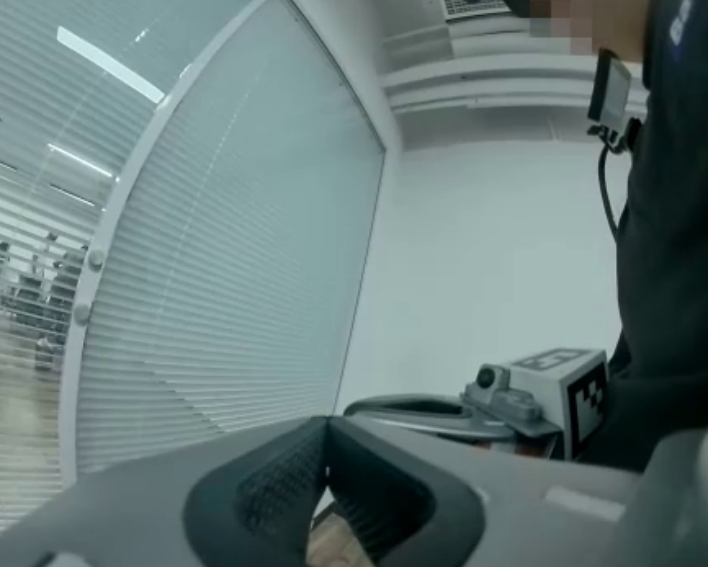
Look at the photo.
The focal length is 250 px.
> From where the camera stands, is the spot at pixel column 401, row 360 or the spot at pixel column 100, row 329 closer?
the spot at pixel column 100, row 329
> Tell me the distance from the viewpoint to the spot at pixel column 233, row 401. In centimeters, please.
56.5 cm
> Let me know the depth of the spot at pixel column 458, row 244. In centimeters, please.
115.3 cm
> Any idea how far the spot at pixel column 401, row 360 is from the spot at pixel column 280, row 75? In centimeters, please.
114.4 cm
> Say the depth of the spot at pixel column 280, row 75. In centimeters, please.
63.3 cm
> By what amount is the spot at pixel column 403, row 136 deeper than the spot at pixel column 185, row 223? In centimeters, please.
110.0 cm
